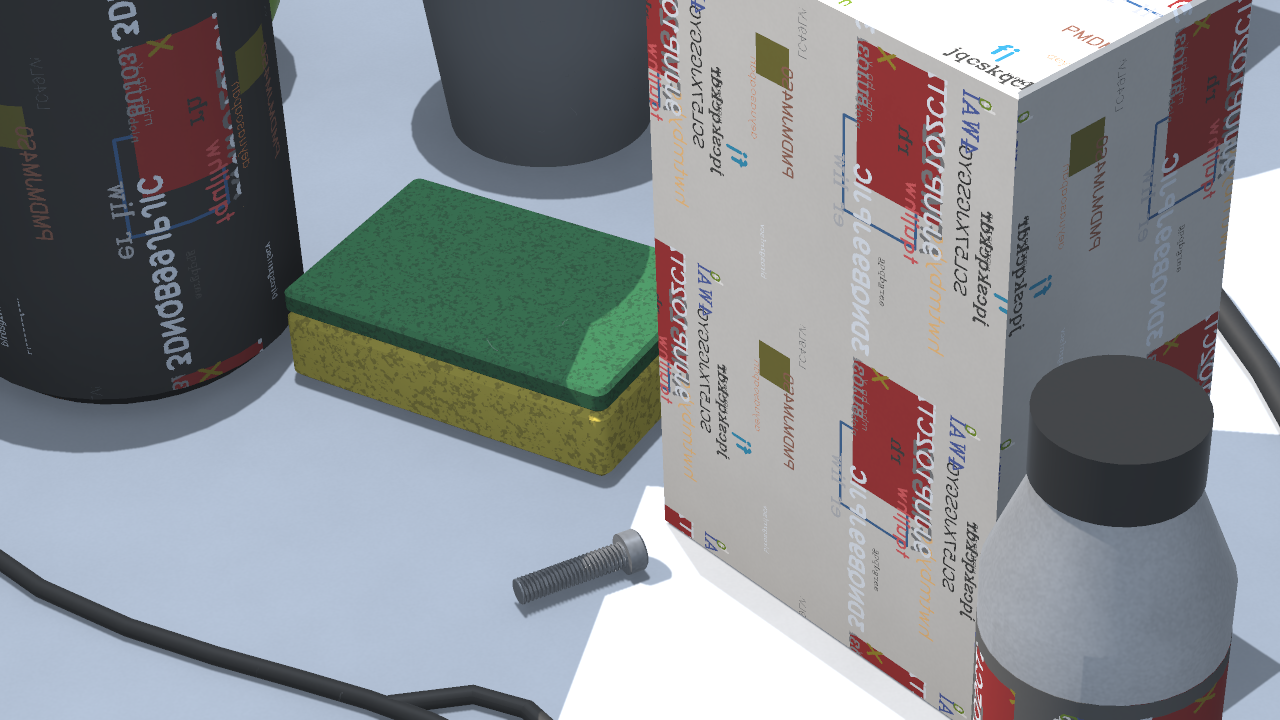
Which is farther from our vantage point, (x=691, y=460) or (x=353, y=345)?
(x=353, y=345)

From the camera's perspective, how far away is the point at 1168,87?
50.2 centimetres

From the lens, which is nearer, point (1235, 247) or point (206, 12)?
point (206, 12)

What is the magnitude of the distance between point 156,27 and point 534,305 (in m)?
0.108

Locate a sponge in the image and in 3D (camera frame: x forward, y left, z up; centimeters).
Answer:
[489, 324], at (64.1, 3.4, 0.8)

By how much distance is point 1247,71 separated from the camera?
0.769 meters

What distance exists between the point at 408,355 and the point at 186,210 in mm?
60

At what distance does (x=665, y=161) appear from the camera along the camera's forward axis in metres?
0.561

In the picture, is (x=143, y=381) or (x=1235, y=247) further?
(x=1235, y=247)

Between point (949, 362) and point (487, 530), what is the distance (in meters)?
0.142

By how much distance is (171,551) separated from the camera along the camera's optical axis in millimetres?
618

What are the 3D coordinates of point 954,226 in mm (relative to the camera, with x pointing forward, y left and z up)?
(500, -56, 24)

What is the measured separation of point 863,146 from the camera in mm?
510

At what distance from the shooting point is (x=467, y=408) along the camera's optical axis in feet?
2.109

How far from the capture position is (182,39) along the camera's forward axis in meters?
0.610

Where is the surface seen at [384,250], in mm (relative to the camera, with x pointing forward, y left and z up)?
(667, 61, 26)

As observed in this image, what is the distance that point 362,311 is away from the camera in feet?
2.122

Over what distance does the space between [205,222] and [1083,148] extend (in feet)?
0.750
